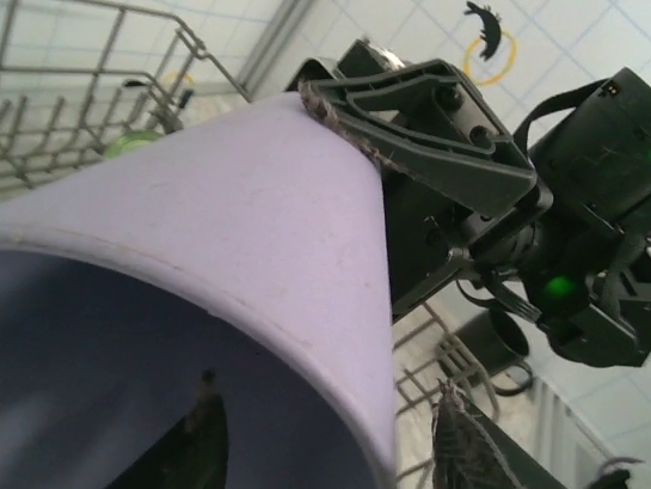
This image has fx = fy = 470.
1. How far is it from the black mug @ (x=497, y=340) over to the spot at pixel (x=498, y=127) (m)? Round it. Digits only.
0.48
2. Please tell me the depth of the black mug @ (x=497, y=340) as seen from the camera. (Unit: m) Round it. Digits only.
0.59
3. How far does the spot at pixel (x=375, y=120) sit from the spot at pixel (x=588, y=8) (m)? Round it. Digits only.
0.64
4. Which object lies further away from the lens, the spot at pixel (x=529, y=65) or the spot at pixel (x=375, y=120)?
spot at pixel (x=529, y=65)
